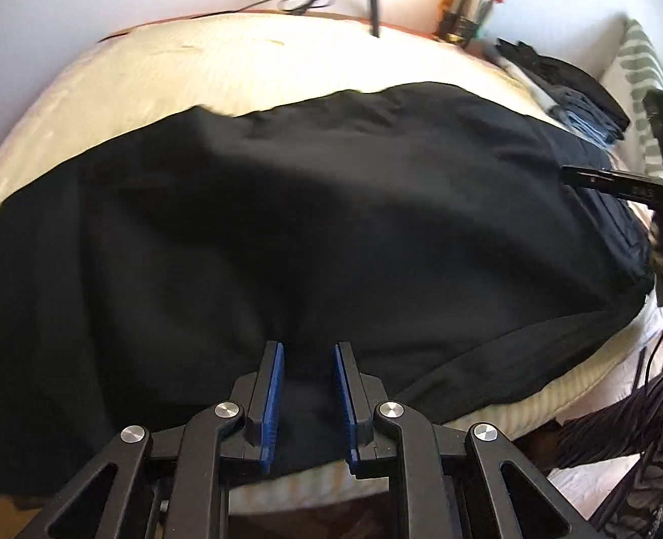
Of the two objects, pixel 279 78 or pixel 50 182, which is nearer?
pixel 50 182

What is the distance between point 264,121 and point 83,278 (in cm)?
13.9

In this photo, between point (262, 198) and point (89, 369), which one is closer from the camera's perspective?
point (89, 369)

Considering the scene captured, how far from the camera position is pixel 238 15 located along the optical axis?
1.044ft

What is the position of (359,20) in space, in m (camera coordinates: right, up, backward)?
(0.057, 0.423, -0.407)

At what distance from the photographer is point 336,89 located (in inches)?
8.88

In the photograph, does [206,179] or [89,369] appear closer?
[89,369]

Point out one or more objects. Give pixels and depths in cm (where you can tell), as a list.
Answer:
- striped pillow [639, 51]
- striped bed sheet [160, 67]: 21.9 cm

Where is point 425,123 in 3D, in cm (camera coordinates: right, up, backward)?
(7.1, 10.7, -20.5)

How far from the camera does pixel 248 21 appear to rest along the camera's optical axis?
11.97 inches

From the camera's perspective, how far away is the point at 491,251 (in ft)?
0.49

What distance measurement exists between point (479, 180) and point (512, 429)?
14.5 centimetres

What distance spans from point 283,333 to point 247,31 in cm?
35.8

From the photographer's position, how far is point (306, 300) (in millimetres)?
121

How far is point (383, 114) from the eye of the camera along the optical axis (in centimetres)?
20.0

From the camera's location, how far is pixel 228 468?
0.198ft

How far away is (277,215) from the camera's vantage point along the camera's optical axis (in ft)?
0.43
